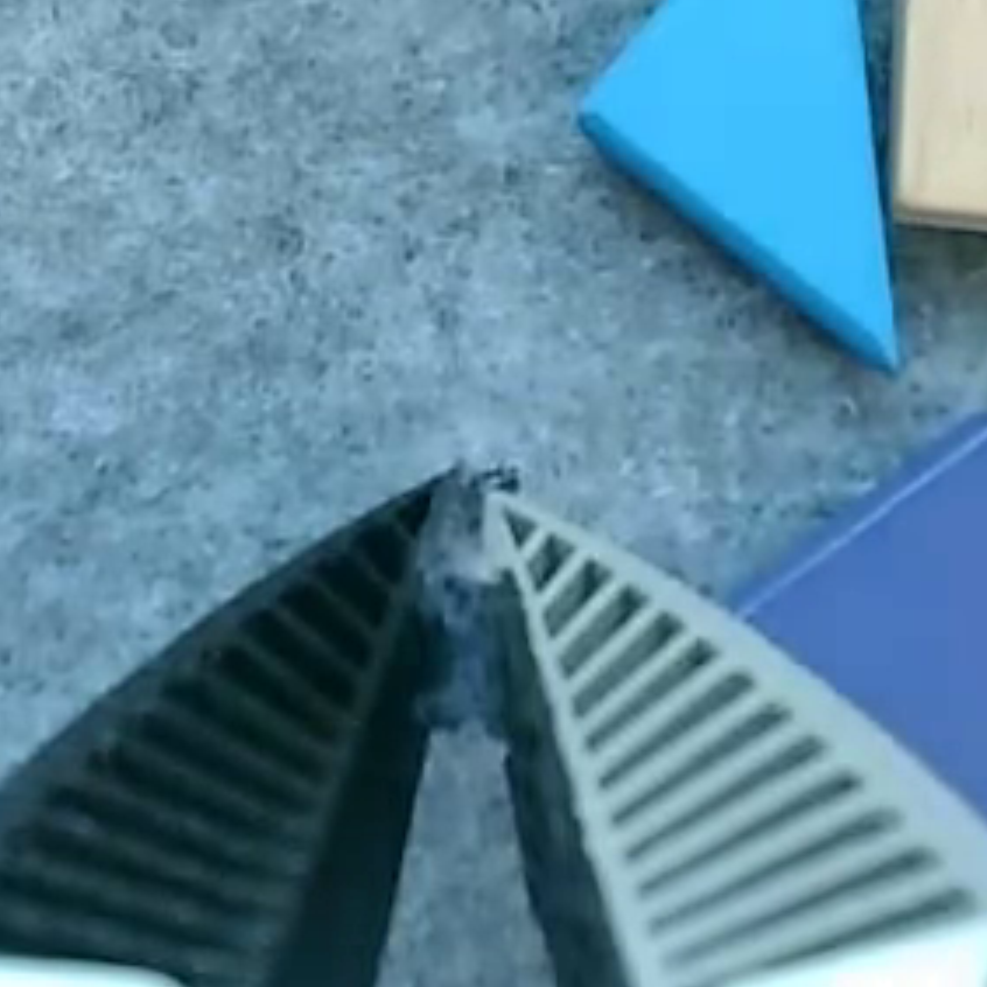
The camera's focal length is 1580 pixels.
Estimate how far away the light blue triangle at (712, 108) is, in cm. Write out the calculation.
Real size ≈ 2.3 cm
Opposite edges: (582, 124), (867, 91)
Size in the image = sqrt((867 - 582)^2 + (124 - 91)^2) = 287 px
Distance from the camera = focal length * real size / size in the image = 1580 * 2.3 / 287 = 12.7 cm
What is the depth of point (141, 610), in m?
0.135
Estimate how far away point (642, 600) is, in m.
0.108
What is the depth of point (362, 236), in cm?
13.8
